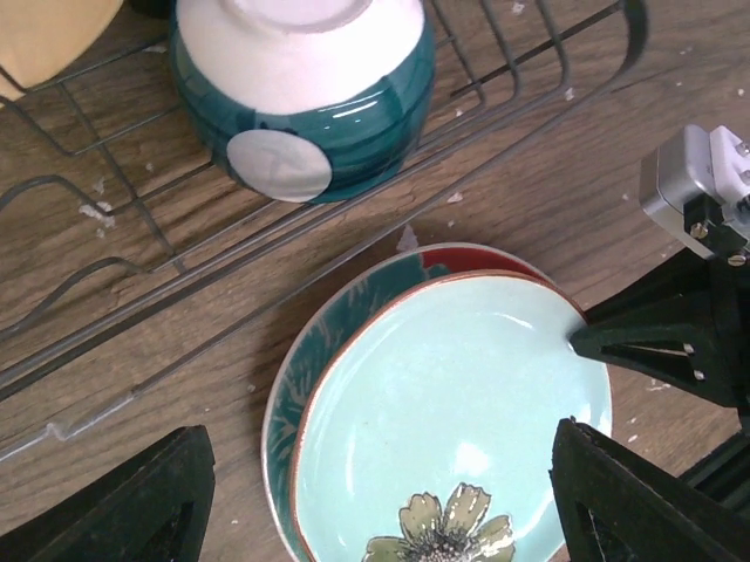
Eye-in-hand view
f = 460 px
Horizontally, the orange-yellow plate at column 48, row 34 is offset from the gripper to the left.
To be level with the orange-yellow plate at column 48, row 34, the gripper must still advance 5.0 inches.
